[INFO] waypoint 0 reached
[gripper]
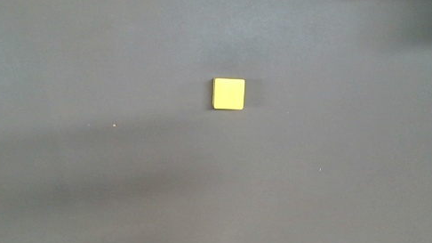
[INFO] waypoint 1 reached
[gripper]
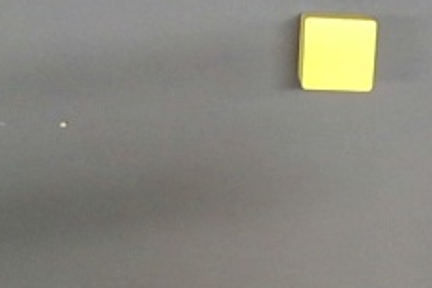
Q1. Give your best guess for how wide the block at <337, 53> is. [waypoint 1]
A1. Probably around 54mm.

